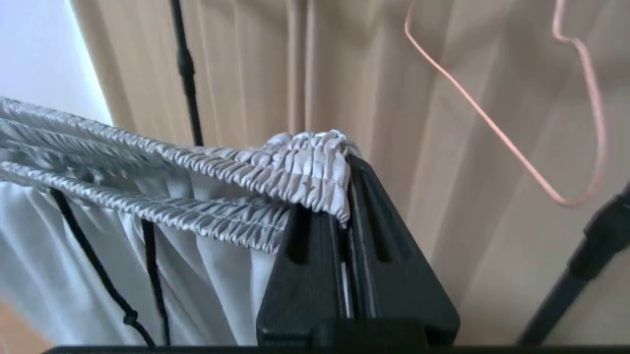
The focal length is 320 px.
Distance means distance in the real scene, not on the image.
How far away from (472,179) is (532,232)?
0.484 ft

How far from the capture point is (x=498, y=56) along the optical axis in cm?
51.1

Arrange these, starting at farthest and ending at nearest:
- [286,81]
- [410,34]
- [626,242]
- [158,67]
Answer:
[158,67] → [286,81] → [410,34] → [626,242]

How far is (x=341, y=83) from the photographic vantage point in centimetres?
68.3

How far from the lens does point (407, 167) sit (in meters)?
0.694

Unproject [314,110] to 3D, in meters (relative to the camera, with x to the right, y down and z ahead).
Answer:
(0.004, -0.161, 0.771)

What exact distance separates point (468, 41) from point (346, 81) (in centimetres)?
24.4

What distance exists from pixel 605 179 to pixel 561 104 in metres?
0.142

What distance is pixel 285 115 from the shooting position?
2.724ft

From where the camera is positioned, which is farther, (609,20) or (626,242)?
(609,20)

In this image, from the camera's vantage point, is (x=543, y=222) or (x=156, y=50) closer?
(x=543, y=222)

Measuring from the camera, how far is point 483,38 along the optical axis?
51.0 centimetres

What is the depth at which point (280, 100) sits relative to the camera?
80.8 centimetres

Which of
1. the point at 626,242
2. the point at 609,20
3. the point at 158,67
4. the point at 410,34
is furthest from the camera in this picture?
the point at 158,67

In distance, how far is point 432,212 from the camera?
727 mm

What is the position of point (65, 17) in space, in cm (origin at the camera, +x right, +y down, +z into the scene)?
(-91.2, -59.1, 115.8)

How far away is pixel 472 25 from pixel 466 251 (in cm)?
47.0

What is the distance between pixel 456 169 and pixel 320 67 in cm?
36.0

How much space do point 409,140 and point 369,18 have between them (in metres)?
0.250

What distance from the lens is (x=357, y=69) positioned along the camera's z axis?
2.165 feet

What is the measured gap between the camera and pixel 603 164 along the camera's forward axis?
0.492 meters

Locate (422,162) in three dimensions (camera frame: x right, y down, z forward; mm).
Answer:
(232, -31, 673)

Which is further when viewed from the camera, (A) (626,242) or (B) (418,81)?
(B) (418,81)
